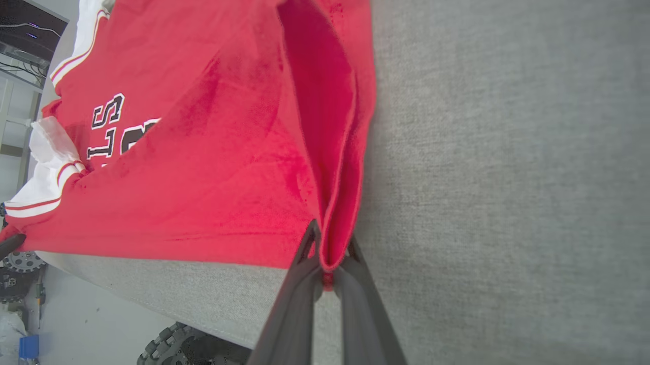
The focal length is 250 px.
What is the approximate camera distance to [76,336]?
1022 mm

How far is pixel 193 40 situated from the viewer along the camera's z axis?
0.169m

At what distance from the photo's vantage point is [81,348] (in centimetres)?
98.9

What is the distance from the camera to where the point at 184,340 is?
0.468 meters

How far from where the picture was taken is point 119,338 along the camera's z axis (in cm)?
86.4
